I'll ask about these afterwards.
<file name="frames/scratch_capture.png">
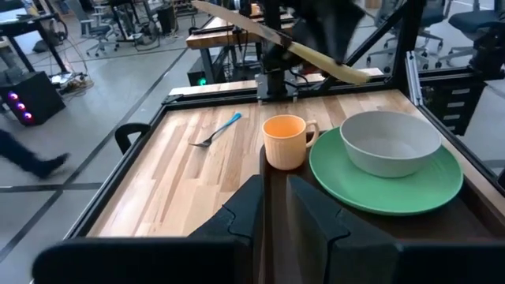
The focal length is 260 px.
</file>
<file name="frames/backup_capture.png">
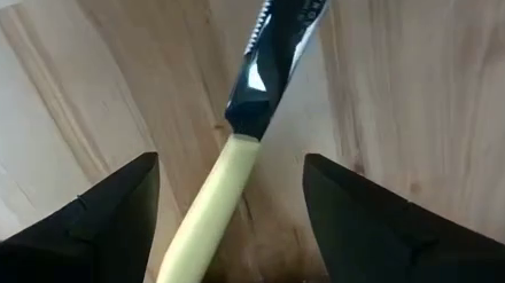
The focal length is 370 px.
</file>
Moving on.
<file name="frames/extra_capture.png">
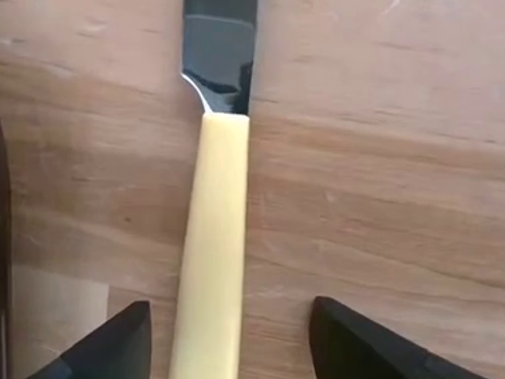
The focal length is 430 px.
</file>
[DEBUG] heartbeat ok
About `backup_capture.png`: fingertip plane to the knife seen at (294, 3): 0.007 metres
